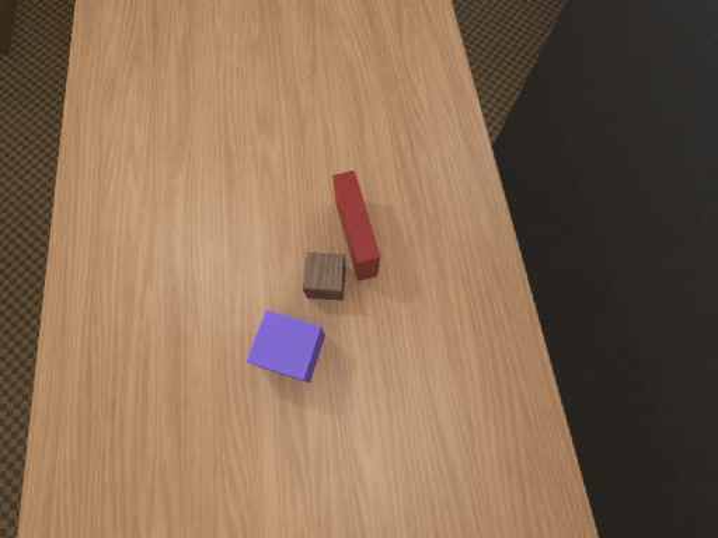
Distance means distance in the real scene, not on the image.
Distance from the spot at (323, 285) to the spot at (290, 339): 6.9 cm
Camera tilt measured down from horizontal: 72 degrees
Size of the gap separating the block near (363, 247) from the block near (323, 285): 0.9 cm
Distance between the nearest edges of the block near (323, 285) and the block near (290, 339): 3.5 cm
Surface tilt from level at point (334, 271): 1 degree
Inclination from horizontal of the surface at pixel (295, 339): 0 degrees
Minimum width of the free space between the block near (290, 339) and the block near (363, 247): 7.4 cm
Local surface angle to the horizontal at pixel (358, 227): 0 degrees
